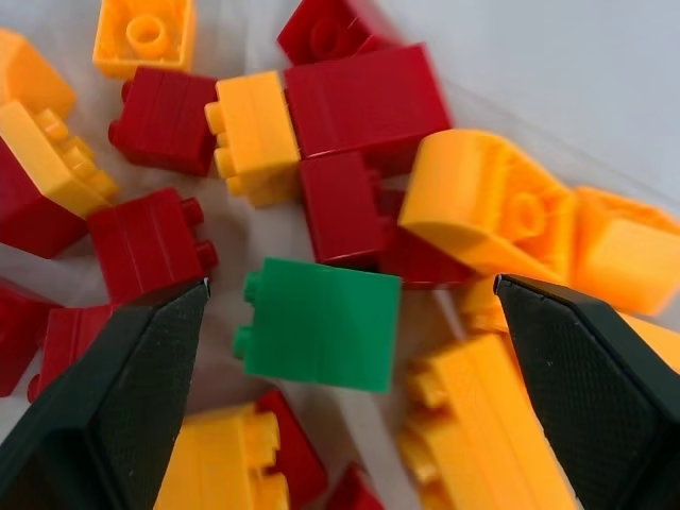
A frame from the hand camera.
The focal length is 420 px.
> Assess if the green block near 316,324 is at a larger distance from the camera than the surface at 136,334. True or false?
true
> From where the camera is, is the surface at 632,313 the more distant one compared to the surface at 456,392? True or false?
true
> Estimate the camera's range to the surface at 118,257. Answer in mm.
114 mm, roughly.
> Which of these two is further from the camera: the surface at 543,304, the surface at 291,468?
The surface at 291,468 is the more distant one.
> What distance separates the surface at 57,362 from the camera? Answer in mm.
I'd say 103 mm.
> Kindly provide the distance between the surface at 118,257 and the green block near 316,324. Answer in mm.
Roughly 58 mm.
